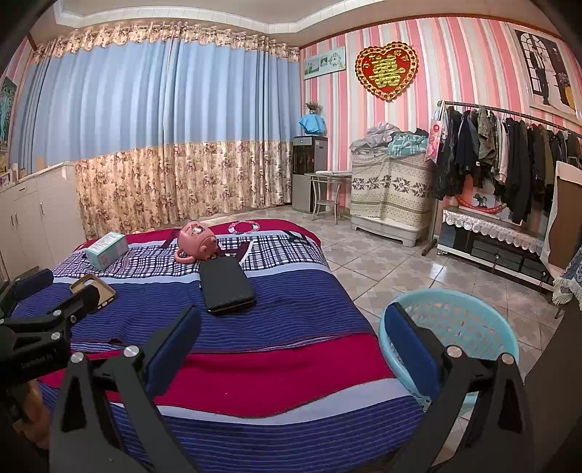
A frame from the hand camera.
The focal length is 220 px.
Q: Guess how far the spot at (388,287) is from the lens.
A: It's about 125.7 centimetres away.
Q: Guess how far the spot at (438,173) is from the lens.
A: It's about 143.9 centimetres away.
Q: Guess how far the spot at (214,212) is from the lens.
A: It's about 268.4 centimetres away.
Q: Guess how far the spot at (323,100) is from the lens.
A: It's about 266.2 centimetres away.
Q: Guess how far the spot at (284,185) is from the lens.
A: It's about 314.4 centimetres away.
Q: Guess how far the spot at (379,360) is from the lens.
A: It's about 22.3 centimetres away.
